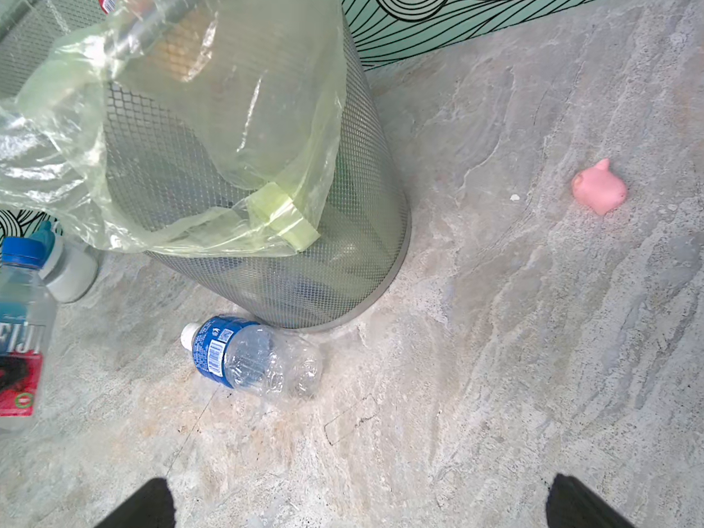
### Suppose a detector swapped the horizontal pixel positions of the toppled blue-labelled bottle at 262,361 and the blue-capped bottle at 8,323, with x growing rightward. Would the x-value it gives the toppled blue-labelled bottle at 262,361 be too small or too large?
too small

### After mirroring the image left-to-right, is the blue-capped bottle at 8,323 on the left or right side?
right

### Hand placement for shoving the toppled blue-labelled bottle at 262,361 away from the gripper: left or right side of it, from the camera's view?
right

